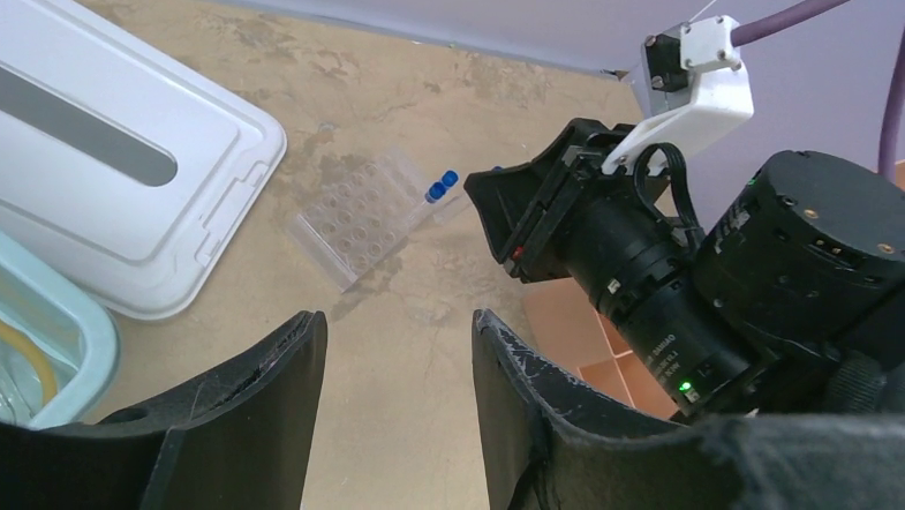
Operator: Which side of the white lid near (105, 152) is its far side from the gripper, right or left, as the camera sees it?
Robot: Left
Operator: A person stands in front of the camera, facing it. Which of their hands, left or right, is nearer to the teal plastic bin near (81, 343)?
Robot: Right
